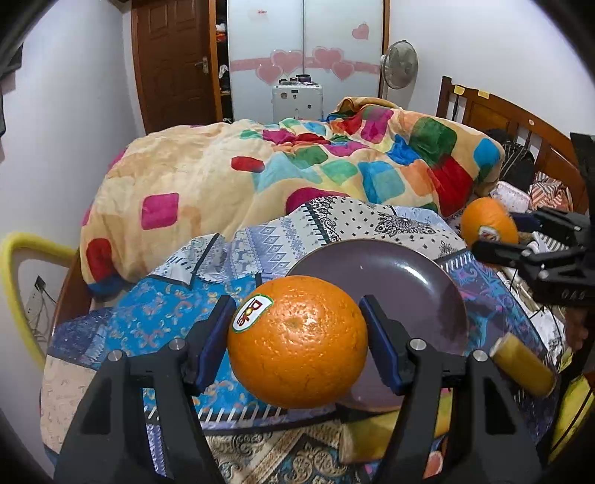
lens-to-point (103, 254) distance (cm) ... 39.0
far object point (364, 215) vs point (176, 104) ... point (176, 104)
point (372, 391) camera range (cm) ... 14.6
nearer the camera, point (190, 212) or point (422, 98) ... point (190, 212)
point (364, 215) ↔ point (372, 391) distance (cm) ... 29.5
